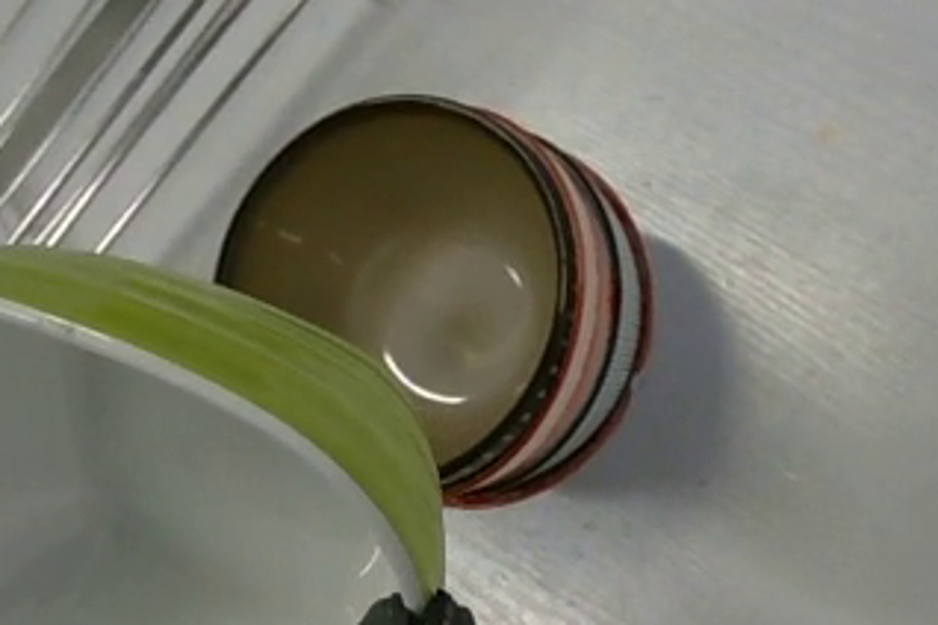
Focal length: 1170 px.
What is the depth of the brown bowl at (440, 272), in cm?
34.1
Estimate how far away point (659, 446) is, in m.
0.397
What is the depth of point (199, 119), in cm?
49.0
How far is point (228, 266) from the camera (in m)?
0.350
